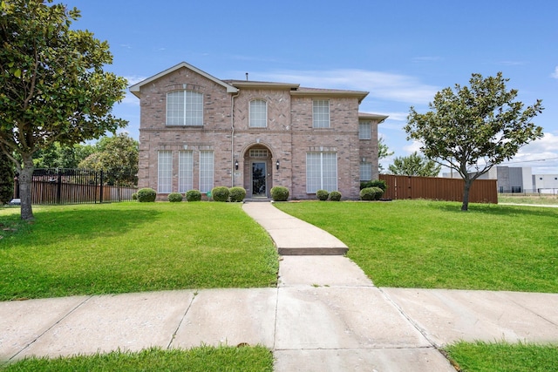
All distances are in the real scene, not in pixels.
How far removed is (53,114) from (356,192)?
1659cm

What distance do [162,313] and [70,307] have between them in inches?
52.3

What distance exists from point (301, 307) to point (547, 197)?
168ft

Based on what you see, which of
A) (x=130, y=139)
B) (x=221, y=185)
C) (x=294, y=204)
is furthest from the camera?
(x=130, y=139)

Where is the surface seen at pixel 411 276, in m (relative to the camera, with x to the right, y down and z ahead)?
(2.25, 1.54, 5.17)

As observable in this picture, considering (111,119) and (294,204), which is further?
(294,204)

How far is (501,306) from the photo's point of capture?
412cm

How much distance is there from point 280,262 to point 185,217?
5.37 metres

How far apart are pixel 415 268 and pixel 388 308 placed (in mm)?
1938

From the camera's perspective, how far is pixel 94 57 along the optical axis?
10.3 m

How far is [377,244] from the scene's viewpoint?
710cm

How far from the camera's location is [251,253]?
20.4 ft

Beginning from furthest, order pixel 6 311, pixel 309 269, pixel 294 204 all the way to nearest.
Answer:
pixel 294 204 → pixel 309 269 → pixel 6 311

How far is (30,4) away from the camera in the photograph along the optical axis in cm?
858

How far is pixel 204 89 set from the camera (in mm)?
19266

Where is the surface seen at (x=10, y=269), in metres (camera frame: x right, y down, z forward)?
(-4.65, 1.45, 5.29)

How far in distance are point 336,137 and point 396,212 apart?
8.73 m

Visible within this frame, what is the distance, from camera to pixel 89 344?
3.11 metres

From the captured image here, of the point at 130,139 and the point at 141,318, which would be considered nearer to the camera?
the point at 141,318

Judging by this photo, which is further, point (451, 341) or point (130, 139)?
point (130, 139)

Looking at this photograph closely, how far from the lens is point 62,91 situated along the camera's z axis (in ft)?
28.7

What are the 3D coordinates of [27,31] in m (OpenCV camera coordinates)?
(-7.01, -4.30, 8.50)

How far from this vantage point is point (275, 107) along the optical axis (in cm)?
1975
